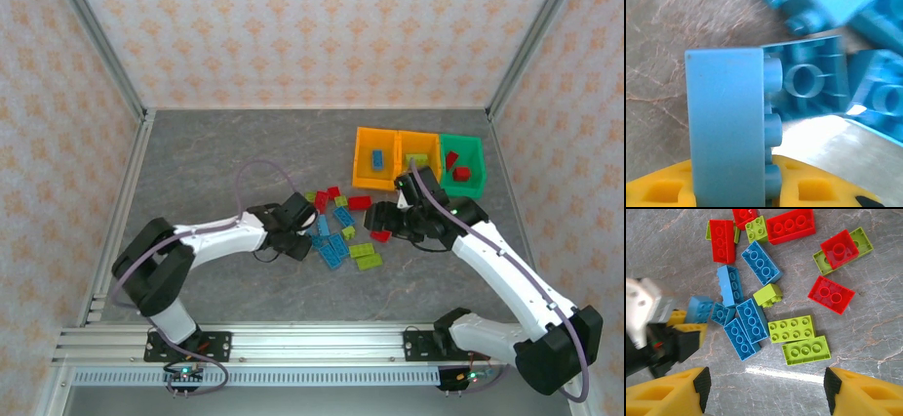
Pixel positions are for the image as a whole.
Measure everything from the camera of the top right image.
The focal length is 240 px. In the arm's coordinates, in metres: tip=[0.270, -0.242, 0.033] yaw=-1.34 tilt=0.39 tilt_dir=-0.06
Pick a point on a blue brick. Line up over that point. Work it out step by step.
Blue brick: pixel (725, 133)
Spot straight below the gripper: (737, 168)
Offset right in the picture ≈ -0.005 m
Offset up in the picture ≈ 0.023 m
Picture right, in the arm's axes = (cos(yaw), sin(yaw)) = (cos(-1.34), sin(-1.34)) = (0.229, -0.973)
Picture up, in the arm's axes = (-sin(yaw), cos(yaw)) = (0.973, 0.229)
Move = offset right × picture right + offset up × picture up = -0.005 × (0.229, -0.973) + 0.023 × (0.973, 0.229) = (0.021, 0.010) m
New position = tip + move = (0.270, -0.242) + (0.021, 0.010) = (0.291, -0.232) m
Distance to move = √(0.021² + 0.010²) = 0.023 m
Lined up before the move (within 0.02 m)? 0.023 ≥ 0.02, so no
